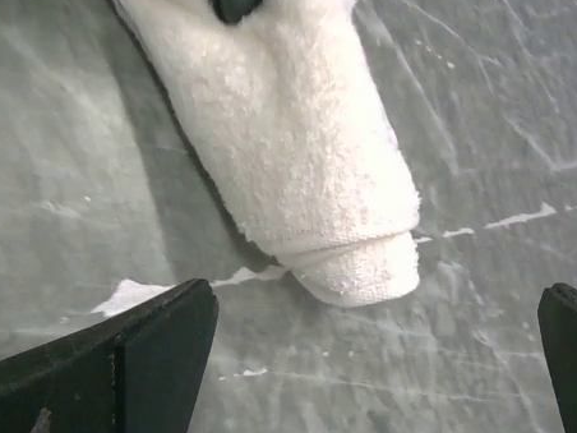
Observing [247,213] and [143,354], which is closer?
[143,354]

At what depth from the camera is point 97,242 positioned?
0.190 m

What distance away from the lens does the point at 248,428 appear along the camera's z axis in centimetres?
21.1

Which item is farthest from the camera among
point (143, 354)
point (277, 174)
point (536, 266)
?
point (536, 266)

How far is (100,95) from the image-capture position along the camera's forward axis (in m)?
0.197

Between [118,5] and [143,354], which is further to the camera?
[118,5]

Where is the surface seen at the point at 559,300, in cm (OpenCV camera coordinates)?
(6.2, 1.9, 11.8)

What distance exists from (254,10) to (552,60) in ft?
1.060

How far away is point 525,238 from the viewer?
35.4 cm

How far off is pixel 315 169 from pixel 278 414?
103 mm

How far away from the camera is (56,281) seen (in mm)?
181

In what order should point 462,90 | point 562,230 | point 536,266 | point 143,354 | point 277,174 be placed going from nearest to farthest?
point 143,354
point 277,174
point 462,90
point 536,266
point 562,230

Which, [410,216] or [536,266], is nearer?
[410,216]

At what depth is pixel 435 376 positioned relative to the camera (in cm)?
27.9

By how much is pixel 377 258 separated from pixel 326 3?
86mm

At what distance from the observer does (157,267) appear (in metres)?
0.200

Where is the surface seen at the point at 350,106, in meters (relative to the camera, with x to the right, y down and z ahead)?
(0.020, -0.036, 0.181)

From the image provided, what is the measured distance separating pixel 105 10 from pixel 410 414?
0.702ft

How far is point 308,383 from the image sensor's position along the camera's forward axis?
0.756 ft

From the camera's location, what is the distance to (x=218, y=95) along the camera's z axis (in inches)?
7.33

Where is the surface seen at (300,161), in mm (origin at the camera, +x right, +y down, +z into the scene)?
(4, -17, 178)

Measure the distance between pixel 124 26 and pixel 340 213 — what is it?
3.97 inches

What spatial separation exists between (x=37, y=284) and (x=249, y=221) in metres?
0.064
